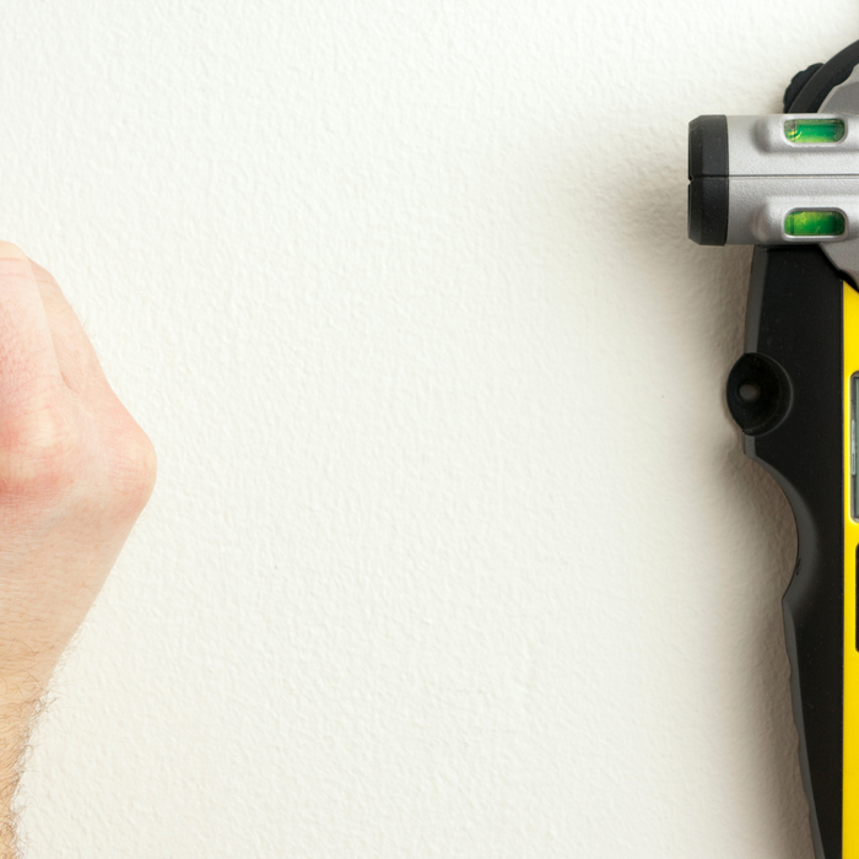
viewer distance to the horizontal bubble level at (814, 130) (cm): 35
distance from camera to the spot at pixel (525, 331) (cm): 38
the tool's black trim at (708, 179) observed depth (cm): 35
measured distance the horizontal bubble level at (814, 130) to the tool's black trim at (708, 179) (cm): 3
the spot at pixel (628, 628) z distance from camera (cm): 38
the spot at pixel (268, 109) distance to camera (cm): 39
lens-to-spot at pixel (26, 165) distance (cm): 39
